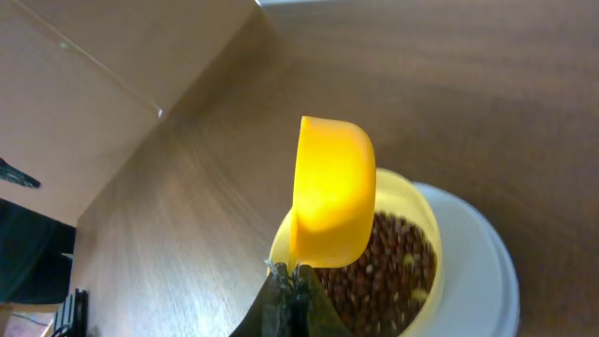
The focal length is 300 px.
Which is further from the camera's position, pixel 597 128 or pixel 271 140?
pixel 271 140

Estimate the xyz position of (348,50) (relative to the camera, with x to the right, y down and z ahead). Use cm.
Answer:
(8.0, -18.3, 47.1)

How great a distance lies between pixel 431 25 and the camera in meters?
0.384

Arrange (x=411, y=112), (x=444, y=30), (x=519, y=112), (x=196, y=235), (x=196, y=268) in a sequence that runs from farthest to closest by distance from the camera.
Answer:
(x=196, y=235) > (x=196, y=268) > (x=444, y=30) > (x=411, y=112) > (x=519, y=112)

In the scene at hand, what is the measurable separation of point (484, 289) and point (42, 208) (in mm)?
997

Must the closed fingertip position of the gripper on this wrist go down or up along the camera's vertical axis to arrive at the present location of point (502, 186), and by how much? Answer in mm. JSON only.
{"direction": "up", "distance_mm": 20}

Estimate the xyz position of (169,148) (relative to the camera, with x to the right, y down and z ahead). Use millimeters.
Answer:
(-295, -45, 704)

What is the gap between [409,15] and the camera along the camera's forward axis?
16.74 inches

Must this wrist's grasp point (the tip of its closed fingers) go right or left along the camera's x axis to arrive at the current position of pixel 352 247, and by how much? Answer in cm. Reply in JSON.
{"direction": "right", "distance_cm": 2.0}

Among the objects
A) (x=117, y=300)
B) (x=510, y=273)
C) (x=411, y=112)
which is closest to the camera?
(x=510, y=273)

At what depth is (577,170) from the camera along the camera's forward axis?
210 millimetres

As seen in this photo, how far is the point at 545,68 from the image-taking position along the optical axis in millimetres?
265

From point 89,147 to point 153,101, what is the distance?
205 mm

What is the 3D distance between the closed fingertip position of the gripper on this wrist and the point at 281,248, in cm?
13.6

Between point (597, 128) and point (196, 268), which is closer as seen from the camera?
point (597, 128)

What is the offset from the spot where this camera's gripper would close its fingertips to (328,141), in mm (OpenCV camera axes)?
(12, -45, 20)

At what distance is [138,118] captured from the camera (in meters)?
0.829

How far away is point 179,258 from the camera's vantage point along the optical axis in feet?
1.449

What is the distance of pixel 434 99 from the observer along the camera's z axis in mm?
318

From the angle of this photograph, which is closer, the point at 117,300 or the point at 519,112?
the point at 519,112

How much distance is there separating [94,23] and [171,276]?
0.645m

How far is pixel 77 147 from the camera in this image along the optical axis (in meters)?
0.785

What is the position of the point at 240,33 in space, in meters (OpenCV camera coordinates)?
(-0.162, -0.384, 0.863)

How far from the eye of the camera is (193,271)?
40.6 cm

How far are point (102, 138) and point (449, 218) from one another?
2.856 ft

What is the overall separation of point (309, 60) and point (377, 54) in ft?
0.471

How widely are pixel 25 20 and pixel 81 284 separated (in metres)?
0.579
